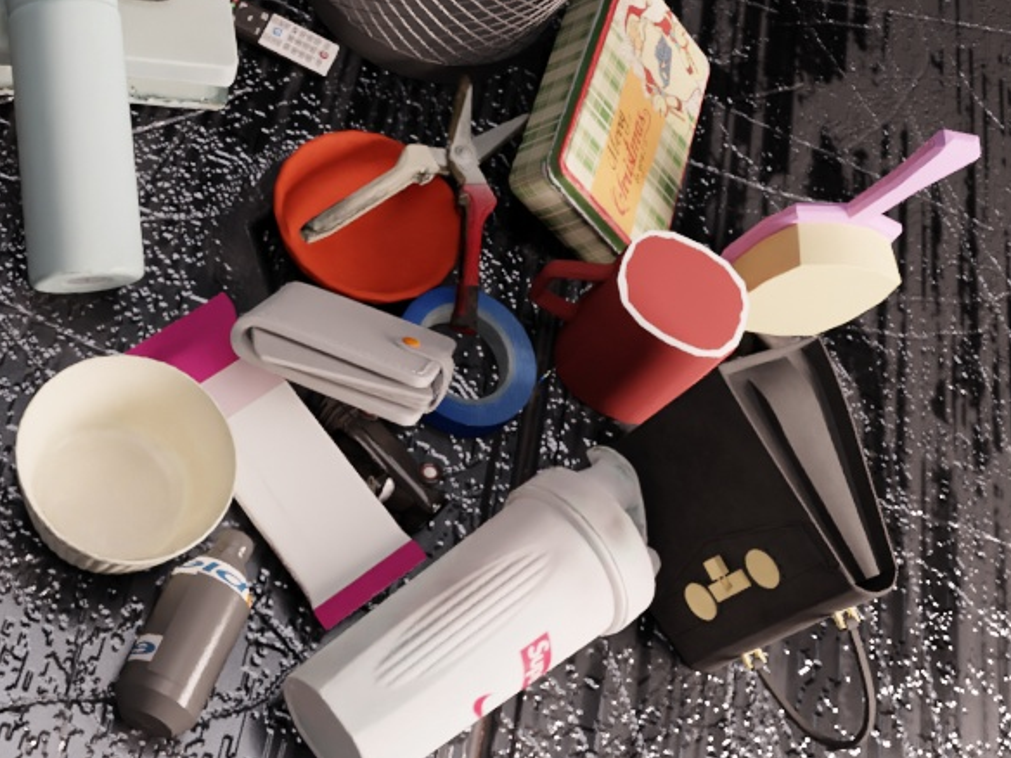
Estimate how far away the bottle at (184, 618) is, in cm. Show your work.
Opposite edges: (240, 528), (142, 730)
Physical span ≈ 11.5 cm
Span in the image = √((240 − 142)² + (730 − 528)²) = 225 px
Focal length ≈ 1590 px
Depth = focal length × physical span / span in the image = 1590 × 11.5 / 225 = 81.3 cm
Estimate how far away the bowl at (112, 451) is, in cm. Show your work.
Opposite edges: (14, 463), (236, 463)
Physical span ≈ 11.7 cm
Span in the image = 236 − 14 = 222 px
Depth = focal length × physical span / span in the image = 1590 × 11.7 / 222 = 83.8 cm
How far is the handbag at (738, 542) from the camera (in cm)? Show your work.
Opposite edges: (725, 362), (829, 748)
Physical span ≈ 21.9 cm
Span in the image = √((829 − 725)² + (748 − 362)²) = 400 px
Depth = focal length × physical span / span in the image = 1590 × 21.9 / 400 = 87.1 cm
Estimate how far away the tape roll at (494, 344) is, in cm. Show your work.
Opposite edges: (453, 285), (453, 434)
Physical span ≈ 9.1 cm
Span in the image = 434 − 285 = 149 px
Depth = focal length × physical span / span in the image = 1590 × 9.1 / 149 = 97.1 cm
